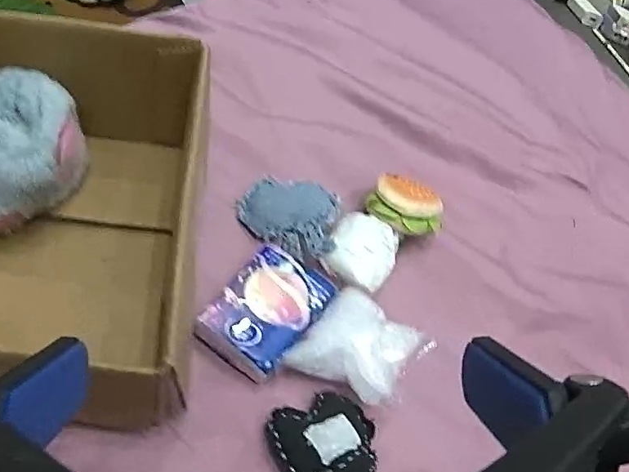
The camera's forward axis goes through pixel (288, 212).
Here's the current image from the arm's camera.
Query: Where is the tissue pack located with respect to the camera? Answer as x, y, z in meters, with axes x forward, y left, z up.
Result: (0.331, 0.004, -0.062)
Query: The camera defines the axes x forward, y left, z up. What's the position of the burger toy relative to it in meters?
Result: (0.373, -0.080, -0.002)
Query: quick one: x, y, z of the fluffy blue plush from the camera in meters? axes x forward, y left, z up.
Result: (0.296, 0.141, 0.027)
